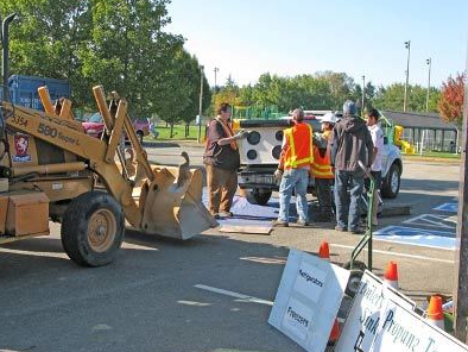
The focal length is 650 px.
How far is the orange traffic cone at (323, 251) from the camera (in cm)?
514.8
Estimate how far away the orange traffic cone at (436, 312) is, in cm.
402.3
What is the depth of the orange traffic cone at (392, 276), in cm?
477.5
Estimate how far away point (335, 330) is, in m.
4.828
